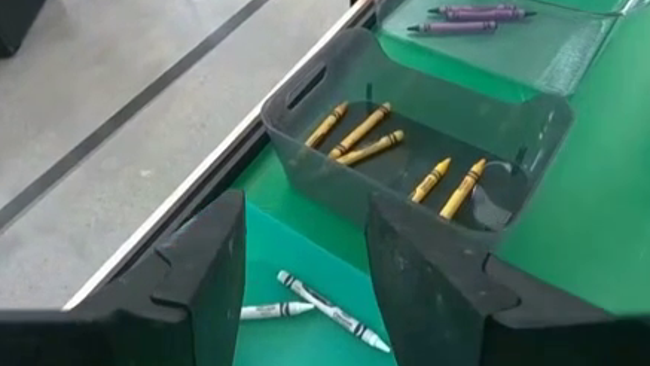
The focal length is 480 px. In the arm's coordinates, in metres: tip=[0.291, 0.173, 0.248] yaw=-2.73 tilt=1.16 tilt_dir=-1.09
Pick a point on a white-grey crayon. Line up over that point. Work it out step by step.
White-grey crayon: at (336, 314)
Going straight down, the gripper lands: below the picture
Error right in the picture ≈ 0.002 m
Error up in the picture ≈ 0.085 m
Picture right, in the arm's axes = (cos(yaw), sin(yaw)) = (cos(-2.73), sin(-2.73)) = (-0.916, -0.400)
Picture up, in the arm's axes = (-sin(yaw), cos(yaw)) = (0.400, -0.916)
Move = error right × picture right + error up × picture up = 0.002 × (-0.916, -0.400) + 0.085 × (0.400, -0.916) = (0.032, -0.079) m
Goal = tip + move = (0.291, 0.173) + (0.032, -0.079) = (0.323, 0.094) m
Length of the move = √(0.032² + (-0.079)²) = 0.085 m
Lined up to begin with (within 0.02 m)? 0.085 ≥ 0.02, so no
